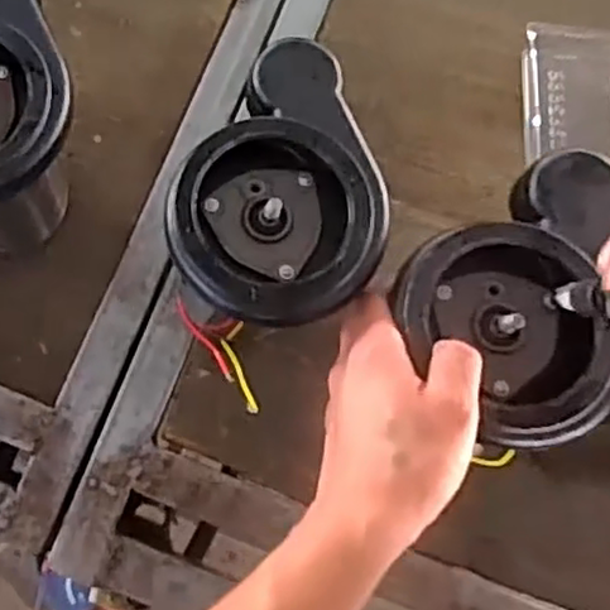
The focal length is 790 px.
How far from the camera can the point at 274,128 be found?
0.453 meters

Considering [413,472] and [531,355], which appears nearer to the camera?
[413,472]

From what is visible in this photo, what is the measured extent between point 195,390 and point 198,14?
12.83 inches

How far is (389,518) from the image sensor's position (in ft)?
1.258

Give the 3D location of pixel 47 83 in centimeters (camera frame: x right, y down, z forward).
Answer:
(-15.3, -13.2, 44.4)

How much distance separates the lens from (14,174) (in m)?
0.433

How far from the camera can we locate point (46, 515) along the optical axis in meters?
0.566

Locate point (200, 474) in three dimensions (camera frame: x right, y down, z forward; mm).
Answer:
(-78, 120, 590)

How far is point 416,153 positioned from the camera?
66.0 cm

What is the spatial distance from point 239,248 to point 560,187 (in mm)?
179

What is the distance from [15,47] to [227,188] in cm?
15.7

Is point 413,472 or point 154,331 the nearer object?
point 413,472

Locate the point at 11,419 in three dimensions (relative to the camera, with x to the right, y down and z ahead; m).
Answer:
(-0.219, 0.086, 0.578)

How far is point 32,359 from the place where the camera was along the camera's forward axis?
597mm

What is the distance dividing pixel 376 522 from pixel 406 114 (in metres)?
0.378

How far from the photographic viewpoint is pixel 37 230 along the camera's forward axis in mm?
600

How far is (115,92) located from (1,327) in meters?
0.217

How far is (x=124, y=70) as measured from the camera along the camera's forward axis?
647 millimetres

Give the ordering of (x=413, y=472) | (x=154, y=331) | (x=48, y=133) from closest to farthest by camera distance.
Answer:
(x=413, y=472) < (x=48, y=133) < (x=154, y=331)

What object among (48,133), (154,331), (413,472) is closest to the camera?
(413,472)

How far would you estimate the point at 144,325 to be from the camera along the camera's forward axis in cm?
60.6

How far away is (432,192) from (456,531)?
253mm
